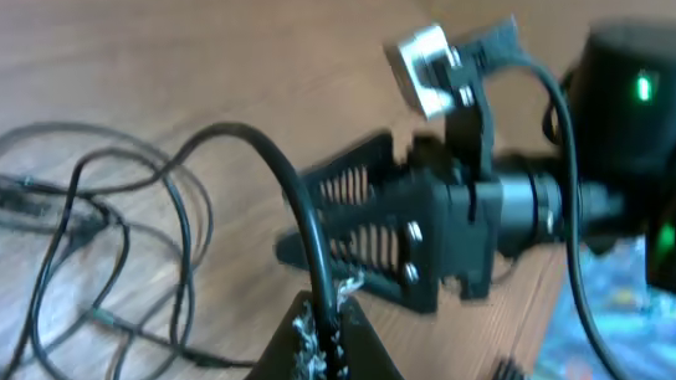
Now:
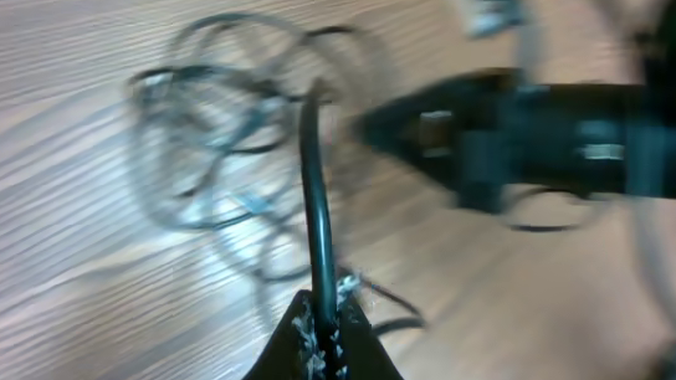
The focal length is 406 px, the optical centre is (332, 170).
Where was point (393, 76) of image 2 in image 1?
[228, 164]
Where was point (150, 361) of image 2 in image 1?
out of view
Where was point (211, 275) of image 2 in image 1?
out of view
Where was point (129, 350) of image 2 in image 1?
out of view
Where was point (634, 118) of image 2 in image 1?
moved
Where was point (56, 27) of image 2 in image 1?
out of view
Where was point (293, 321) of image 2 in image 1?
on the gripper
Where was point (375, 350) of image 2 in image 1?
on the gripper
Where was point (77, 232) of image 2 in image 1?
out of view
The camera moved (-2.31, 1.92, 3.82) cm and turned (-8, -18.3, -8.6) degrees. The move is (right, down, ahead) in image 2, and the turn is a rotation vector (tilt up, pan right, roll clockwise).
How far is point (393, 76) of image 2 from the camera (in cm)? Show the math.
Same point in image 1: (228, 164)
Lens distortion: small
With the camera's turn undone = (228, 164) rotated by (8, 18.3, 8.6) degrees = (365, 102)
Shift in x = 365 - 393 = -28 px
Pixels from centre = 365 - 332 = 33 px
Depth = (focal length * move right - pixels from centre * move ahead) / shift = (406 * (-2.31) - 33 * 3.82) / (-28) = (-937.86 - 126.06) / (-28) = -1063.92 / (-28) = 38.0 cm
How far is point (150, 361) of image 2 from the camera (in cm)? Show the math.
Same point in image 1: out of view, so can't triangulate
Depth ≈ 27.6 cm
